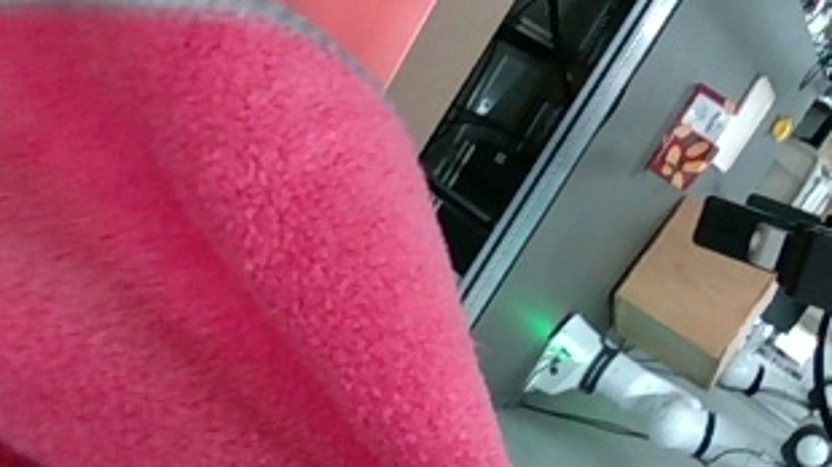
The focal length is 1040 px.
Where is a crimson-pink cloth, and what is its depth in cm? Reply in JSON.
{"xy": [116, 213], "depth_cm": 17.2}
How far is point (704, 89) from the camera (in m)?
2.189
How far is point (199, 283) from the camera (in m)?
0.170
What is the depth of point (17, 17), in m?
0.180
